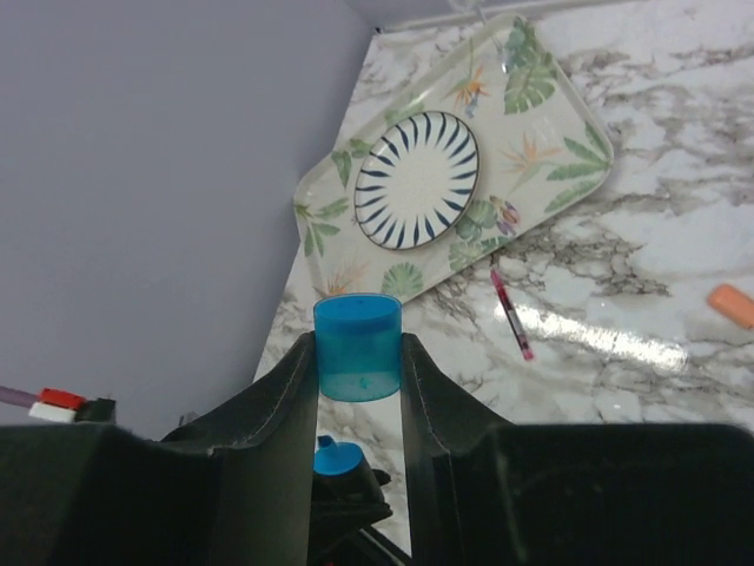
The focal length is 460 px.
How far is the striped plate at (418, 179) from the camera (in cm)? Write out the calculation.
Real size ≈ 20.3 cm
Edges: (377, 245), (456, 118)
Size in the image = √((456 - 377)² + (245 - 118)²) = 150 px
Depth = focal length · real size / size in the image = 460 · 20.3 / 150 = 62.3 cm
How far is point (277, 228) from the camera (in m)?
0.790
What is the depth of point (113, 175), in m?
0.586
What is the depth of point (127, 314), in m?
0.641
